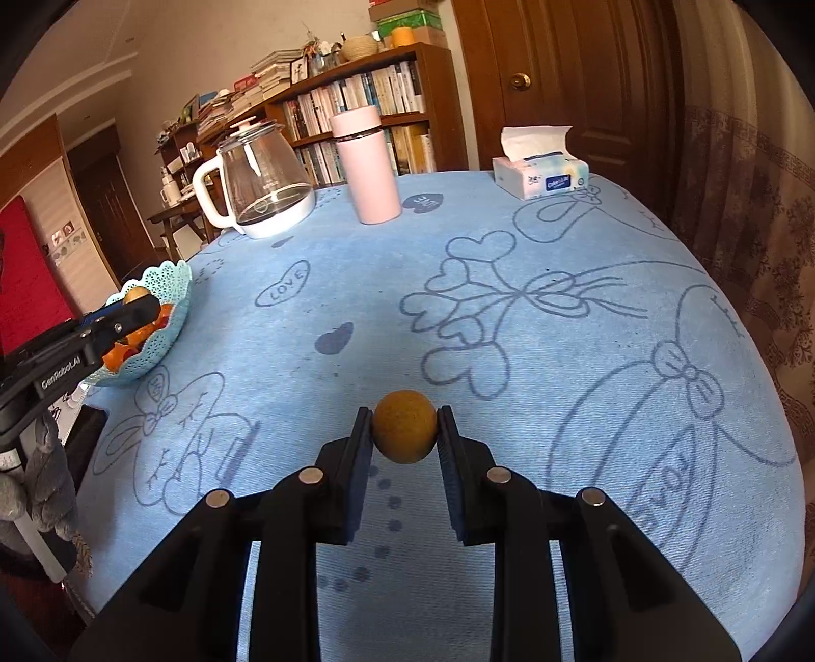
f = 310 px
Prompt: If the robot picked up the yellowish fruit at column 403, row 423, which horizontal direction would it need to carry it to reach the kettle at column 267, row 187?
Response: left

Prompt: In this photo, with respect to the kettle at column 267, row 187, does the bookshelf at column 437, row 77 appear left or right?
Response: right

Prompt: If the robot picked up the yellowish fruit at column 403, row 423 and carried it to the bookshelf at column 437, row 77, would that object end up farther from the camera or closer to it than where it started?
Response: farther

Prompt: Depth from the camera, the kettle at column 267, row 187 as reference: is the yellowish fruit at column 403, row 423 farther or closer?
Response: closer

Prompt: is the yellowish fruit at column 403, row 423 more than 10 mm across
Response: yes

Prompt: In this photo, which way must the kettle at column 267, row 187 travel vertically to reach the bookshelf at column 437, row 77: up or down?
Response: up

